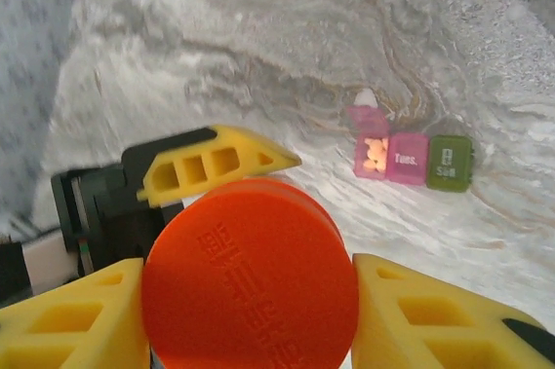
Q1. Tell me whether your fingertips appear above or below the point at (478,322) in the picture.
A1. The fingertips appear above the point at (478,322) in the picture.

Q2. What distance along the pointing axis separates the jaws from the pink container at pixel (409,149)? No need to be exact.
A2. Approximately 19 cm.

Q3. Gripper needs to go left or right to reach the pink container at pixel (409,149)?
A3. For the pink container at pixel (409,149), it's right.

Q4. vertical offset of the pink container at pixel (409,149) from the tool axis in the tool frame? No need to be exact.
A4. You'd move 6 cm down.

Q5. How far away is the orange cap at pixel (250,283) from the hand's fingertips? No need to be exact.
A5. The gap is 1 cm.

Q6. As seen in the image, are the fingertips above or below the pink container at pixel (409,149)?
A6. In the image, the fingertips are below the pink container at pixel (409,149).

